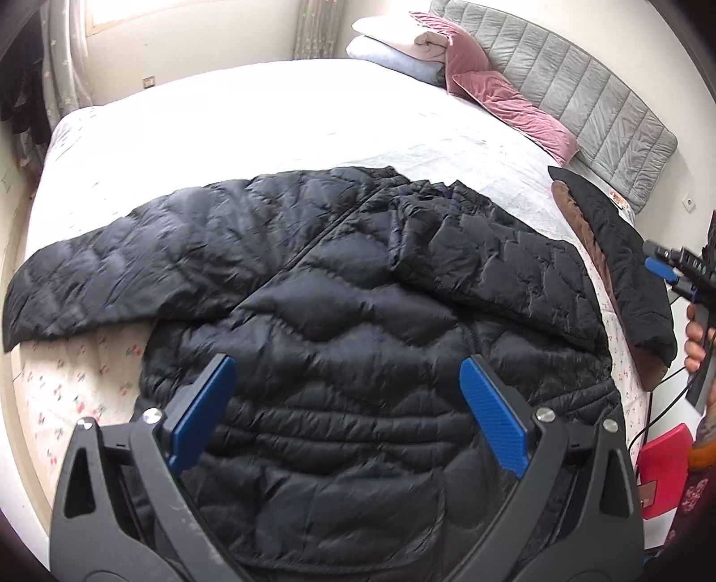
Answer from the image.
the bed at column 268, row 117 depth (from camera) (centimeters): 51.8
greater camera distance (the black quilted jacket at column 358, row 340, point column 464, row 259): point column 464, row 259
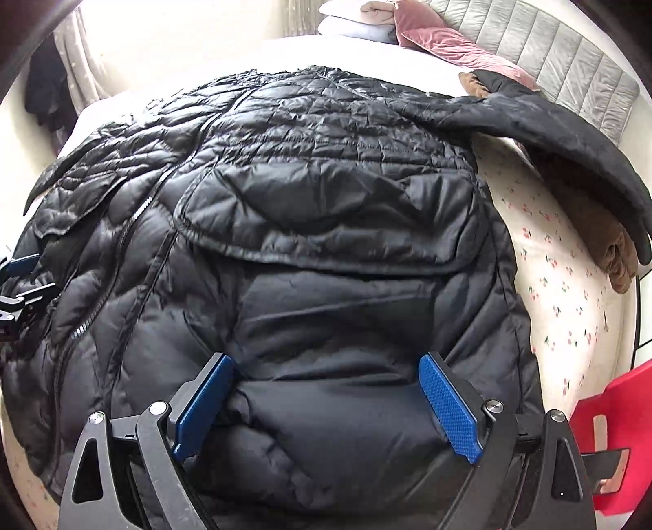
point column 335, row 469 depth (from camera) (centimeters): 9.5
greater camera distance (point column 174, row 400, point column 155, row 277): point column 155, row 277
